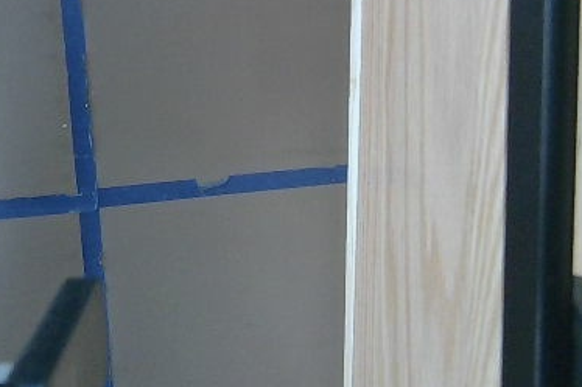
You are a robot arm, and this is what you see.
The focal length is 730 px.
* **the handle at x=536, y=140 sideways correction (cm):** right 3.7
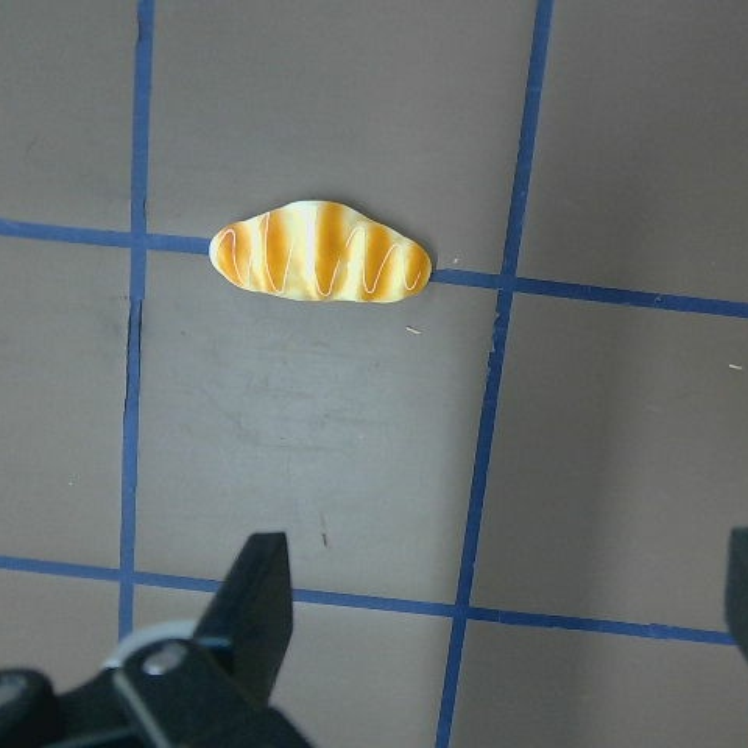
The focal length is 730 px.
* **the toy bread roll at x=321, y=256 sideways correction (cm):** left 9.9
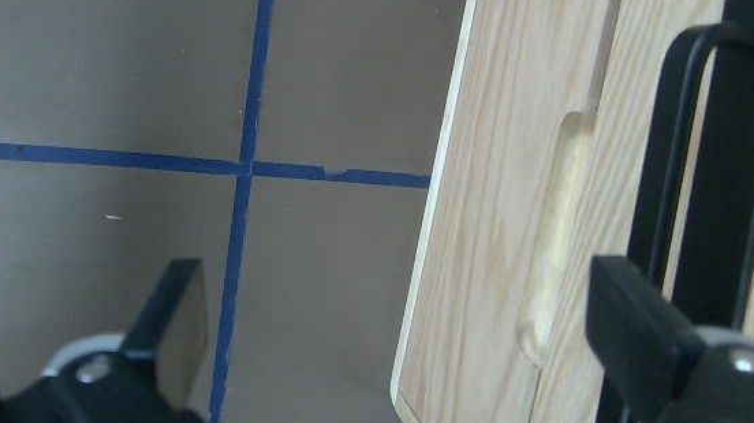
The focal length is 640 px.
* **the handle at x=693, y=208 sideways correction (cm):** right 10.5
